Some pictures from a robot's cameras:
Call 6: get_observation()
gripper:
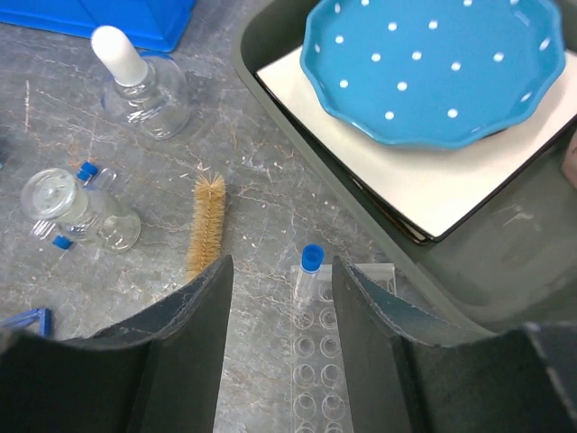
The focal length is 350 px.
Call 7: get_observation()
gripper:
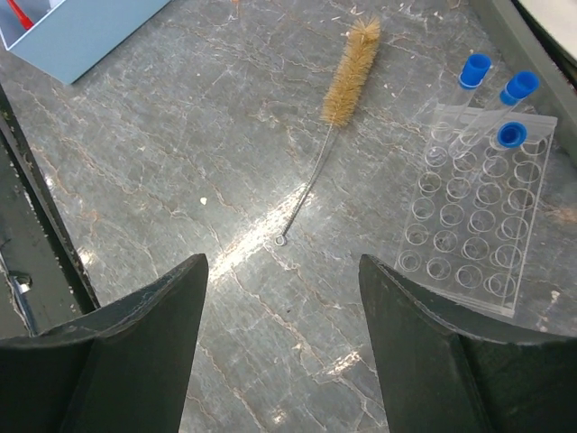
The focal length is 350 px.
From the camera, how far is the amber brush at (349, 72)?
11.6 inches
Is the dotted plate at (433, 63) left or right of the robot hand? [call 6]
right
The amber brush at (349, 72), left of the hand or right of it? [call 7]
right
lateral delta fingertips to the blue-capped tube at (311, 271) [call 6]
right 0.7 inches
